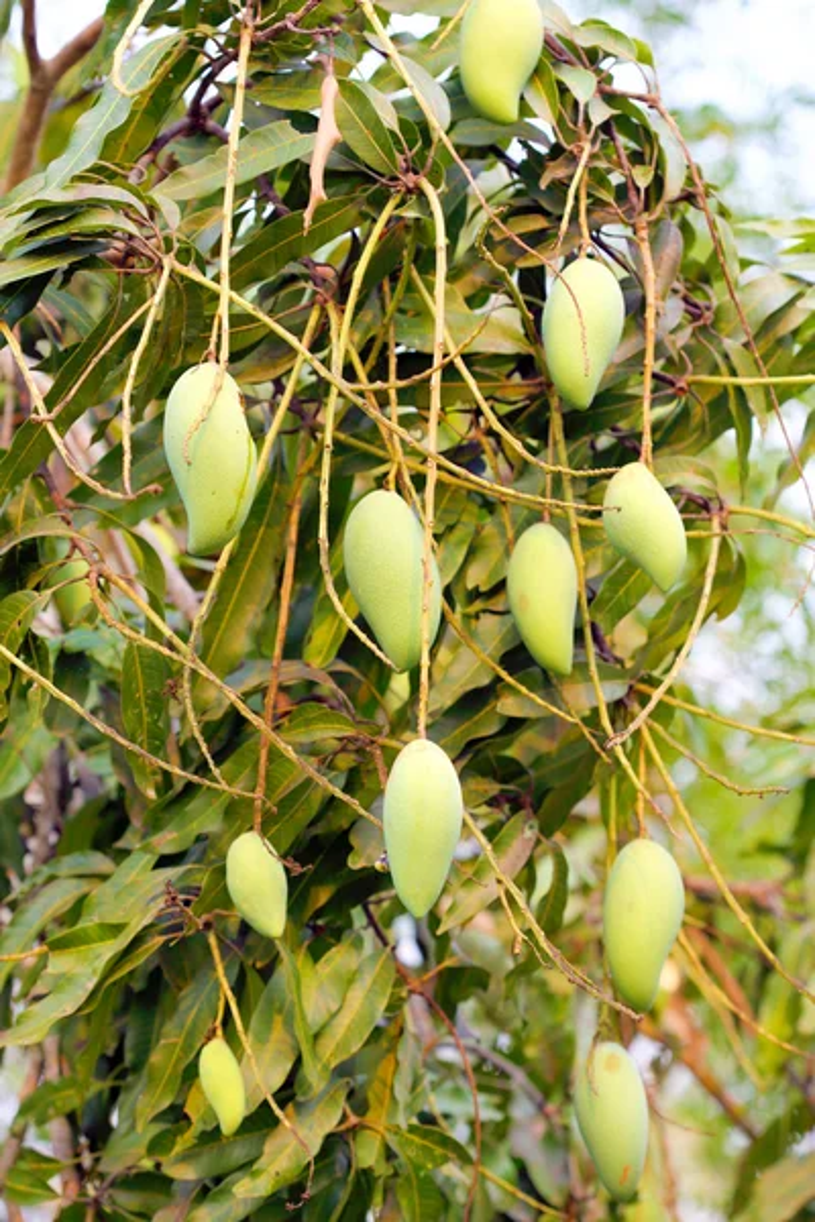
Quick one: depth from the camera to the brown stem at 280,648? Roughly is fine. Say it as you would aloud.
One hundred sixty-nine centimetres
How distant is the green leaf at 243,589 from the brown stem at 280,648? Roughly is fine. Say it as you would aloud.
Eighteen centimetres
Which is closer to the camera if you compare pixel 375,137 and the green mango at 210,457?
The green mango at 210,457
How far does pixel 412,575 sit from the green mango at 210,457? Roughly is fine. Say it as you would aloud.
Sixteen centimetres
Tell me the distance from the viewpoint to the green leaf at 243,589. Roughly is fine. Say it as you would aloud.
One hundred eighty-seven centimetres
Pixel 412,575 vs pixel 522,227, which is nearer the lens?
Pixel 412,575
